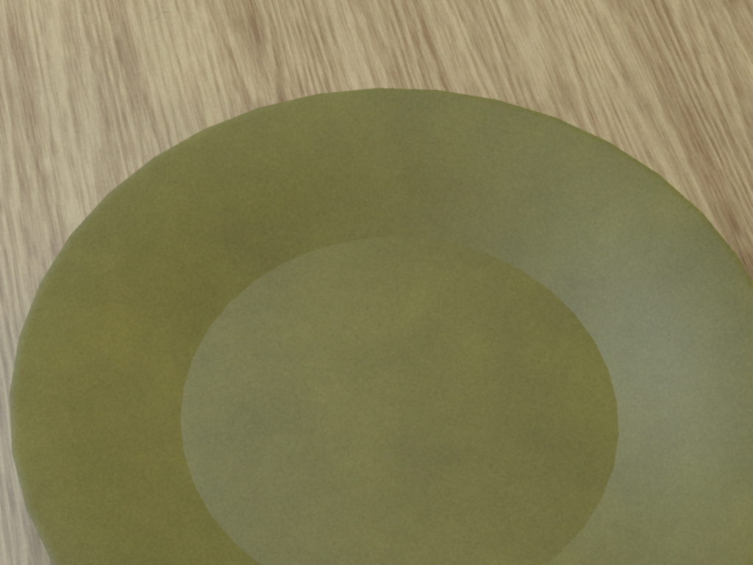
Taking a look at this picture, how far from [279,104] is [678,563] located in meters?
0.23

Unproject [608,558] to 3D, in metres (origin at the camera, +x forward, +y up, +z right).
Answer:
(0.607, -0.090, 0.076)

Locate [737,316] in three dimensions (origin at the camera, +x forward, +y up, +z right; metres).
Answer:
(0.649, -0.012, 0.126)

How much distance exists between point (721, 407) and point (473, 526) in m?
0.10

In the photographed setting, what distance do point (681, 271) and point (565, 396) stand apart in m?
0.06

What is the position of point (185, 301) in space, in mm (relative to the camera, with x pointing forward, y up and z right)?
(665, -7, -68)

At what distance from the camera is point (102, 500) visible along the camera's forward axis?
608 mm

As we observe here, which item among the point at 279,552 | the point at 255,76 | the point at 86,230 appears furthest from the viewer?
the point at 255,76

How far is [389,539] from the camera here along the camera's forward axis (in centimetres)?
61.4

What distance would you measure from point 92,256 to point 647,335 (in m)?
0.20

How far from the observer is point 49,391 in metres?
0.63

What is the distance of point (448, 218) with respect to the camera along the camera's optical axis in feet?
2.27

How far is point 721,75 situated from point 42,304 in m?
0.29

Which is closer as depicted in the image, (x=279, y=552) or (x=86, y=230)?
(x=279, y=552)

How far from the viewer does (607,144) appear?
0.69m

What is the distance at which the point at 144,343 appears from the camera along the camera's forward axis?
2.139 feet

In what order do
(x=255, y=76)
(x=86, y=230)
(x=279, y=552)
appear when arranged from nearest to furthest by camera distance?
(x=279, y=552) → (x=86, y=230) → (x=255, y=76)

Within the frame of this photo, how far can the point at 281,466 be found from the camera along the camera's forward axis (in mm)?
630

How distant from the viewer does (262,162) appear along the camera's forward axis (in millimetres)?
691

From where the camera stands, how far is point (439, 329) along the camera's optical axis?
66.4 centimetres

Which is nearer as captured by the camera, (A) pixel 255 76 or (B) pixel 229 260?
(B) pixel 229 260

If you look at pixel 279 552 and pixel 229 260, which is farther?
pixel 229 260

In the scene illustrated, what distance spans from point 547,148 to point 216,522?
0.19 metres
